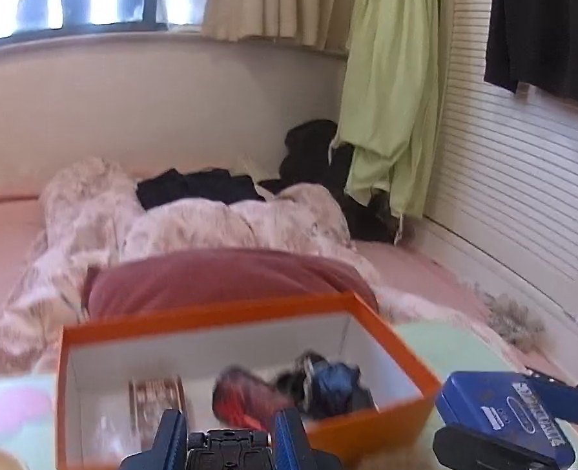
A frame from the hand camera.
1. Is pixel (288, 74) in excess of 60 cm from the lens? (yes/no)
yes
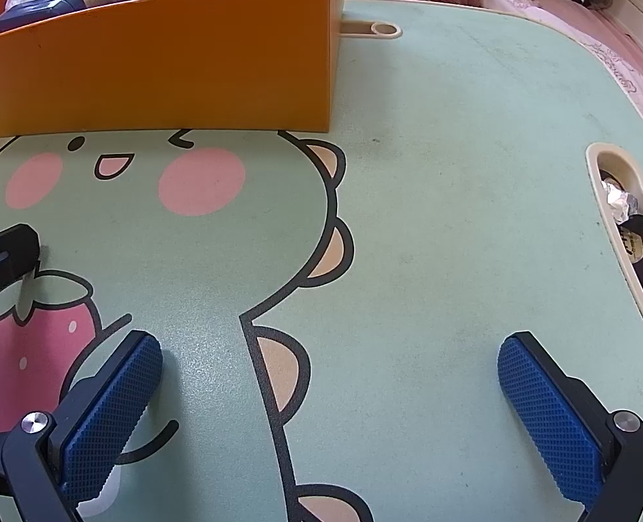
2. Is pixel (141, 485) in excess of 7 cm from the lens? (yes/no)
yes
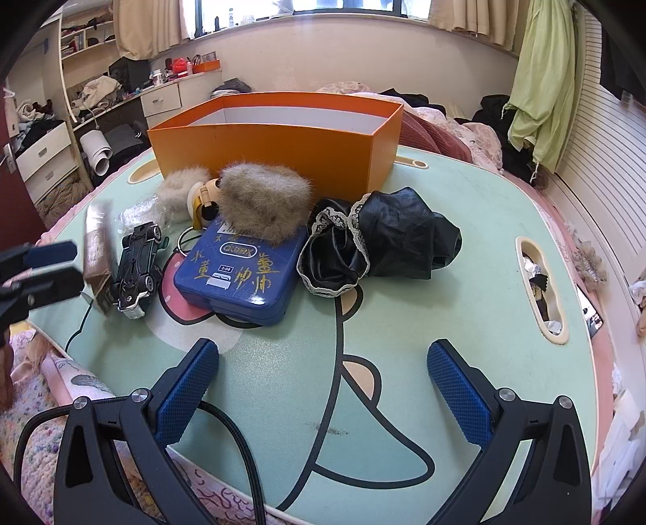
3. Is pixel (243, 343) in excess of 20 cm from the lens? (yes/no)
no
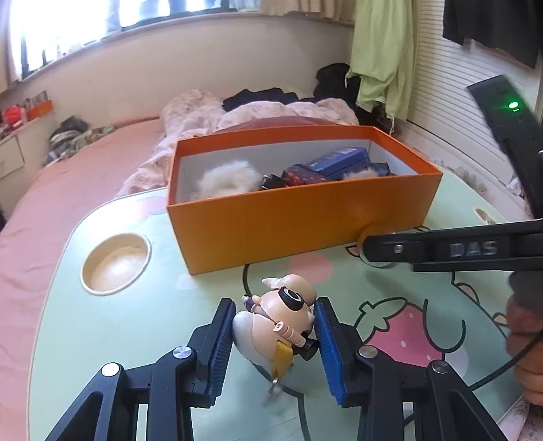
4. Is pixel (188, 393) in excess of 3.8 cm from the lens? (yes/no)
yes
